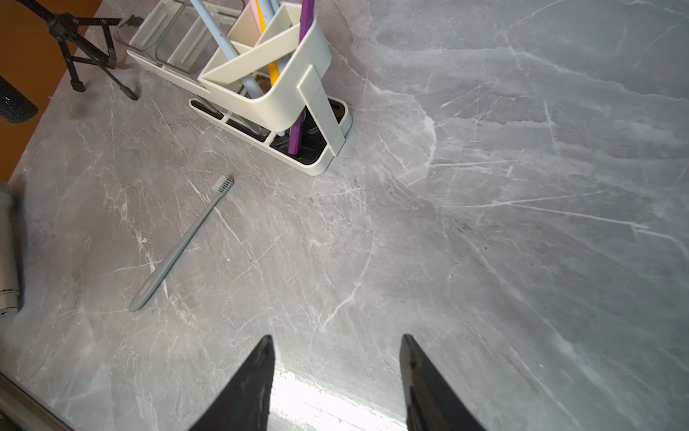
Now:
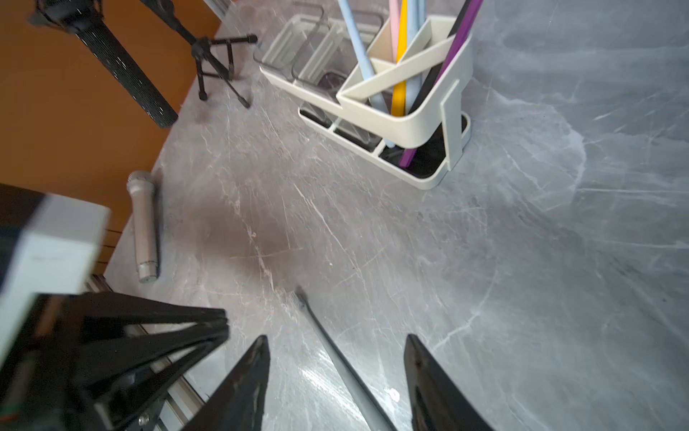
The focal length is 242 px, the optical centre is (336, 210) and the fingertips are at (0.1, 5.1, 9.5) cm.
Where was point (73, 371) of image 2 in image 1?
out of view
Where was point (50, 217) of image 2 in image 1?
out of view
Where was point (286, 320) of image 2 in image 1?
[183, 327]
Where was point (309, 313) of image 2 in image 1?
[207, 314]
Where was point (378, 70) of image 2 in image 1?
[239, 53]
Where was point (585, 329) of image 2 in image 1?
[436, 281]
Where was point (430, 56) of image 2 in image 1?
[284, 41]
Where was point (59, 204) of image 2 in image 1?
out of view
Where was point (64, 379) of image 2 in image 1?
out of view
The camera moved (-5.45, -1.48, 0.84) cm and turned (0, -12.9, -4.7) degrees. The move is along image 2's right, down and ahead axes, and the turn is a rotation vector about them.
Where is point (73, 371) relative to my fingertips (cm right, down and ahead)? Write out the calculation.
In image 1: out of view, so can't triangulate
Estimated depth ≈ 11.9 cm
Right of the camera ≈ -13.0 cm
Down from the camera ≈ 7.4 cm
From the fingertips = (right, down, depth) − fingertips = (-13.0, 7.4, 11.9) − (0.1, 5.1, 9.5) = (-13.1, 2.3, 2.4) cm
Between the fingers? no
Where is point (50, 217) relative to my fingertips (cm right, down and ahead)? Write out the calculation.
In image 1: out of view, so can't triangulate
Estimated depth ≈ 9.7 cm
Right of the camera = (x − centre x) × depth / focal length = (50 − 336) × 9.7 / 242 = -11.5 cm
Down from the camera = (y − centre y) × depth / focal length = (217 − 210) × 9.7 / 242 = 0.3 cm
From the fingertips = (right, down, depth) − fingertips = (-11.5, 0.3, 9.7) − (0.1, 5.1, 9.5) = (-11.6, -4.8, 0.2) cm
Between the fingers? no
